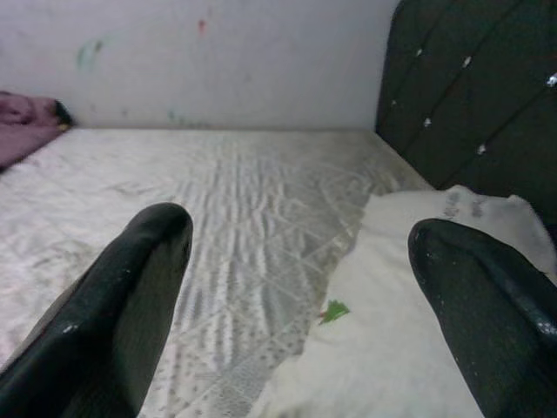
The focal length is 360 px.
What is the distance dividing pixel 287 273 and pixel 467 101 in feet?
2.07

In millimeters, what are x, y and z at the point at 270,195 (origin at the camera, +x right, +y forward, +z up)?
(-27, 985, 37)

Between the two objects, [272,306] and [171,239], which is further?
[272,306]

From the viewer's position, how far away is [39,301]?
614mm

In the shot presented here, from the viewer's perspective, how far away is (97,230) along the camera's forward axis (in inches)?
31.79

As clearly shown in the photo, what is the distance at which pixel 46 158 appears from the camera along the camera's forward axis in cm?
116.3

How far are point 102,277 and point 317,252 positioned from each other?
0.72 meters

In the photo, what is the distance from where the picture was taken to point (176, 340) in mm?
551

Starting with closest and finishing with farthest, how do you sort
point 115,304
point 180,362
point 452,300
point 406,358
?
point 115,304 → point 452,300 → point 406,358 → point 180,362

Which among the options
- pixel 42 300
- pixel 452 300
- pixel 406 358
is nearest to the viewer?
pixel 452 300

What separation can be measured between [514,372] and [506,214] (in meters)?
0.63

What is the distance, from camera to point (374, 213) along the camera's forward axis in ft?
2.45

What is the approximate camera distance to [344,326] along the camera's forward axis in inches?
17.06

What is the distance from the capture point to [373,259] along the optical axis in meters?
0.52

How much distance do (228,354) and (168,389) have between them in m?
0.09

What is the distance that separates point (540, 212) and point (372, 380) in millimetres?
534

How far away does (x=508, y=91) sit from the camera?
2.458 ft

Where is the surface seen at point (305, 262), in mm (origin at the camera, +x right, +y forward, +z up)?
(52, 734, -111)

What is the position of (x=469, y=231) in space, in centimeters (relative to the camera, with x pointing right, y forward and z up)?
(4.6, 8.6, -0.5)

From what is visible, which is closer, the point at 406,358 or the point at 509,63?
the point at 406,358

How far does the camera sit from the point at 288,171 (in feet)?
3.70

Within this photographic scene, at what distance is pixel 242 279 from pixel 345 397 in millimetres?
346
